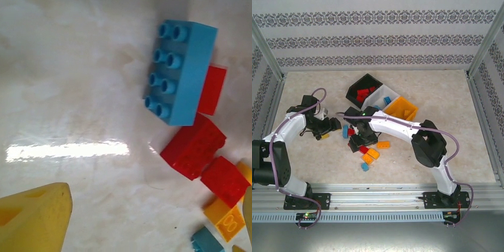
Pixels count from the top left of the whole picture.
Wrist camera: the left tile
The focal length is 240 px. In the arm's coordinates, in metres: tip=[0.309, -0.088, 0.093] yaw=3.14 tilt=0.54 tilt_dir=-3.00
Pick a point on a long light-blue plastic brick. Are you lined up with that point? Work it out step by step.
Long light-blue plastic brick: at (179, 72)
Going straight down, the gripper lands at: (96, 122)
Gap right in the image ~ 0.044 m
Gap up in the image ~ 0.035 m
Image right, in the arm's axes = (cos(yaw), sin(yaw)) = (cos(3.14), sin(3.14)) = (-1.000, 0.002)
Image up, in the arm's axes = (-sin(yaw), cos(yaw)) = (-0.002, -1.000)
Move = gap right * image right + gap up * image up = 0.044 * (-1.000, 0.002) + 0.035 * (-0.002, -1.000) = (-0.044, -0.035) m
Target = tip + move = (0.309, -0.088) + (-0.044, -0.035) = (0.265, -0.123) m
Distance to move = sqrt((-0.044)**2 + (-0.035)**2) = 0.056 m
Lined up (within 0.02 m)? 0.056 >= 0.02, so no
